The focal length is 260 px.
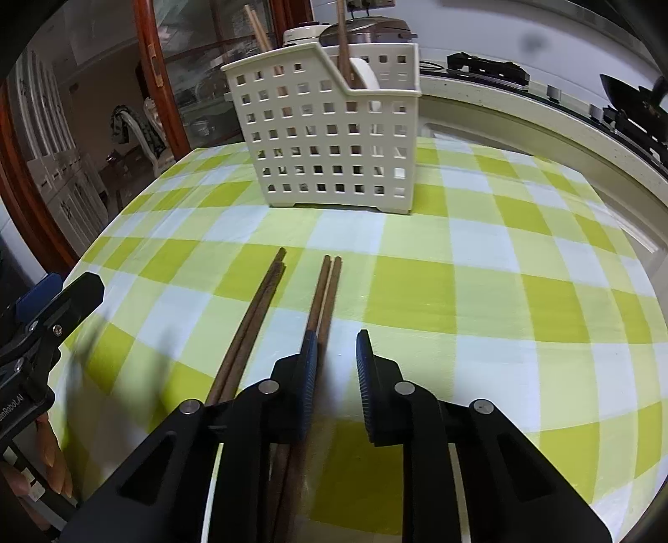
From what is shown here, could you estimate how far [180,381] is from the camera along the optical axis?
0.136 meters

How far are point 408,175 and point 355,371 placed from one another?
148mm

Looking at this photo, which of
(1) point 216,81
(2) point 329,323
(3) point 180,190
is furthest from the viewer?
(1) point 216,81

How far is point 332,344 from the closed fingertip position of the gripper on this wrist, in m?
0.016

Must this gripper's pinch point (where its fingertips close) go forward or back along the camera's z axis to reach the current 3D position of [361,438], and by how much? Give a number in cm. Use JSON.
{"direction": "back", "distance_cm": 2.1}

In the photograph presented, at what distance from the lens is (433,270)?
0.172 m

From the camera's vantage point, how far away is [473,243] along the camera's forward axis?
186mm

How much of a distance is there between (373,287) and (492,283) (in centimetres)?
8.6

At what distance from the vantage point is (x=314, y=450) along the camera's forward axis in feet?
0.347

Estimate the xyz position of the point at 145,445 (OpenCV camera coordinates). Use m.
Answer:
(-0.052, 0.046, 0.044)

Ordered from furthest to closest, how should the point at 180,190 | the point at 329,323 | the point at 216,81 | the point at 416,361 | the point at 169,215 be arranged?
the point at 216,81 > the point at 180,190 > the point at 169,215 > the point at 329,323 > the point at 416,361

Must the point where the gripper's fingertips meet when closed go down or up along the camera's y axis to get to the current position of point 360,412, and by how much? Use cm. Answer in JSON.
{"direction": "down", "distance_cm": 3.2}

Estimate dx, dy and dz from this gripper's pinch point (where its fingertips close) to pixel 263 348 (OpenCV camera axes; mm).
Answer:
(-45, 7, 19)

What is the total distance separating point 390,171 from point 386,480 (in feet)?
0.666

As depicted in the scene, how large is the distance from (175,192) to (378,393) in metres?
0.407

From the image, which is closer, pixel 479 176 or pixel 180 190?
pixel 479 176

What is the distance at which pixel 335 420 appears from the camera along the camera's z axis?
11.5 centimetres

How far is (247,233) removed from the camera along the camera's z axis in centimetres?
22.7

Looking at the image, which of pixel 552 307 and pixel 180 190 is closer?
pixel 552 307

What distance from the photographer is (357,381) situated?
12.8cm

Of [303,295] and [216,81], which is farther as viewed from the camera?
[216,81]

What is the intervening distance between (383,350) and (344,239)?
0.323ft

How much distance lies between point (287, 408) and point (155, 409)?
125 millimetres

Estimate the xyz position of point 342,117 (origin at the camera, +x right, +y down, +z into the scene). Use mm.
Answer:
(5, -115, 162)

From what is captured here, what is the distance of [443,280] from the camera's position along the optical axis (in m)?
0.166

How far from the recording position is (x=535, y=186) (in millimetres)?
241

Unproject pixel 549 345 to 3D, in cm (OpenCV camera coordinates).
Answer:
(13.8, 4.5, 11.9)
